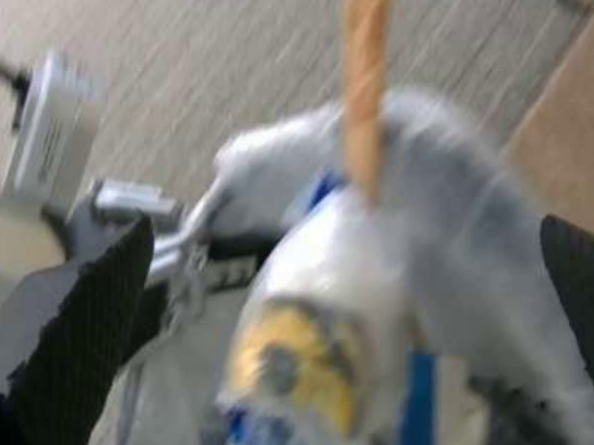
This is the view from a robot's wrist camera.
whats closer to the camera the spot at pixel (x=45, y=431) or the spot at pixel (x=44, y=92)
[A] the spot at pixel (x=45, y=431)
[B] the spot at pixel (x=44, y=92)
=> A
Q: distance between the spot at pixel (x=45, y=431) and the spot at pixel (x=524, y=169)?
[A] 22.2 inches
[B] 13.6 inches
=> A
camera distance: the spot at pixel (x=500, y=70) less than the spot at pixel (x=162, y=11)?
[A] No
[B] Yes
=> B
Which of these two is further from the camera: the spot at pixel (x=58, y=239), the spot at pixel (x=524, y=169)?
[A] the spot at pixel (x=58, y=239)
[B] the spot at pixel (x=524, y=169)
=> B
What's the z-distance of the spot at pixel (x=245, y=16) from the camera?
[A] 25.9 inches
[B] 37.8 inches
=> B
